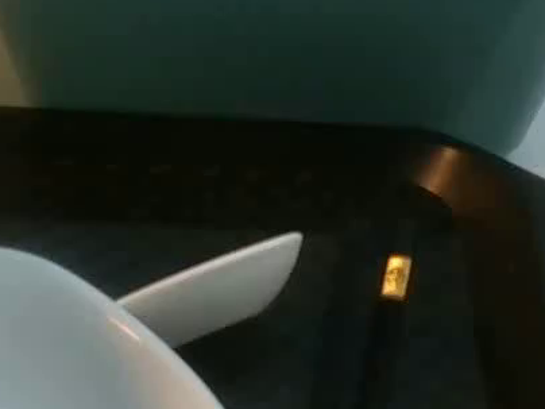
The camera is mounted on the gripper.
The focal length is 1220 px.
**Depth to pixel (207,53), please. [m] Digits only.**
0.403

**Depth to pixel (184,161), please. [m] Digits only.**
0.416

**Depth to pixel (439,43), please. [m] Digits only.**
0.396

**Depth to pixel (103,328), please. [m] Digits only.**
0.304

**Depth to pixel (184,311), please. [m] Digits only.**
0.331

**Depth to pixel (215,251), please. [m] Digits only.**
0.380

